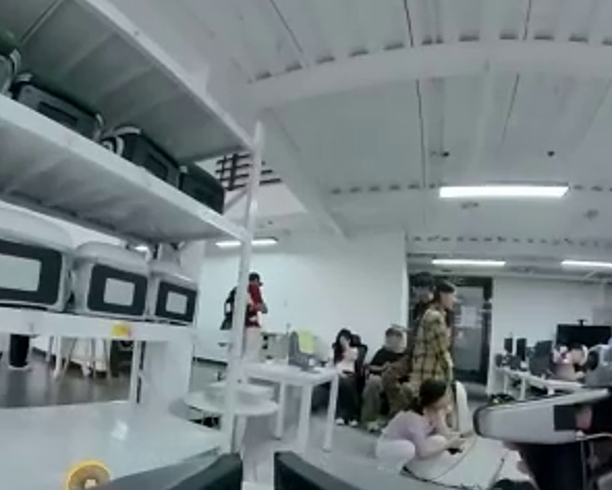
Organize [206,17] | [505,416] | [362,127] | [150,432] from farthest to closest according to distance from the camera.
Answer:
[362,127], [206,17], [150,432], [505,416]

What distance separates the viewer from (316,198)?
3809mm

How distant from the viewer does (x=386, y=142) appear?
3060 mm

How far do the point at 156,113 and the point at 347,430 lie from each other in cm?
359.8

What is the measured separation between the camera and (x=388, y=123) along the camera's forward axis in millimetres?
2803

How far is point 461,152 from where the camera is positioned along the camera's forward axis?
10.039 ft

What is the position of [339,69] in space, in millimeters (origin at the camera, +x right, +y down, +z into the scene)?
(258, -1248, 2157)

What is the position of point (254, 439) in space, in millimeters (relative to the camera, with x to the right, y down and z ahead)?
(-446, 1810, 2542)

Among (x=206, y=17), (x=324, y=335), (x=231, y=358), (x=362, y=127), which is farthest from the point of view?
(x=324, y=335)

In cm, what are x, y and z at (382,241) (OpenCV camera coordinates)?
(119.6, -6.1, 492.3)

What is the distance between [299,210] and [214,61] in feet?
8.352

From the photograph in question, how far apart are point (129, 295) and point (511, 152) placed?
339.4 cm

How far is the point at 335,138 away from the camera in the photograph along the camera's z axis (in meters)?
3.065

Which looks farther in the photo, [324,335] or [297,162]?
[324,335]

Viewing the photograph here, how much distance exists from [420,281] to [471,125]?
10.886 feet

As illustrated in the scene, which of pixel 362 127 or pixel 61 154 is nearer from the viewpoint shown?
pixel 61 154

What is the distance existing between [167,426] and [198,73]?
202.4 centimetres

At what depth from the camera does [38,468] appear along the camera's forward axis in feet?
1.558

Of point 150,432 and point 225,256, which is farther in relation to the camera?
point 225,256

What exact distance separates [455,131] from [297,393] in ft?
11.095

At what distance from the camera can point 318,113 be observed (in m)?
2.736

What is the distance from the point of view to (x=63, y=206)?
1.016 metres

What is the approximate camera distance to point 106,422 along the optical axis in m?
0.931
